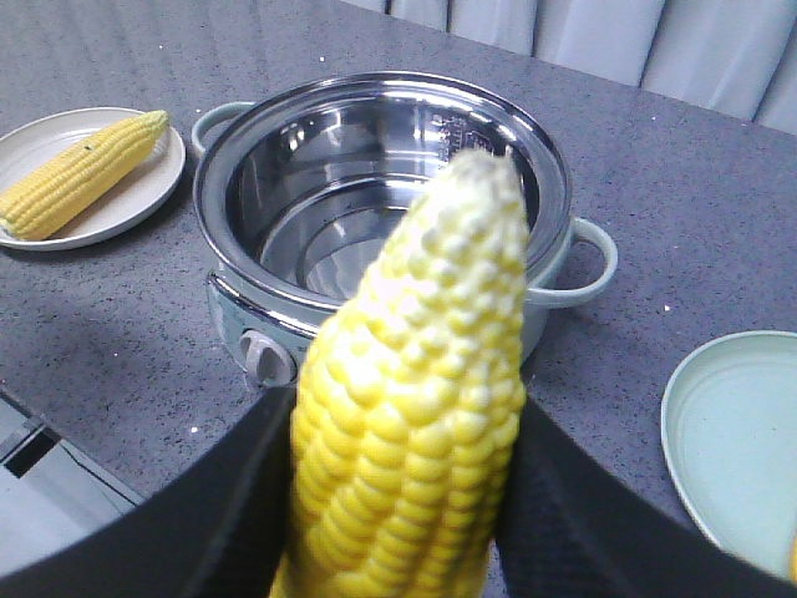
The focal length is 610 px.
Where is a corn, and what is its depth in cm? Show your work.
Location: (67, 183)
Edges: (68, 147), (100, 194)
Apparent size = √((100 - 68)² + (194 - 147)²) = 57 px
Physical size ≈ 4.8 cm
Distance = focal length × physical size / apparent size = 610 × 4.8 / 57 = 51.4 cm
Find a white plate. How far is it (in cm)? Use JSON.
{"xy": [29, 146], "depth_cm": 61.8}
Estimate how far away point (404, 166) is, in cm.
50.4
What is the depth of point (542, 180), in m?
0.406
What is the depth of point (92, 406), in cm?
43.7
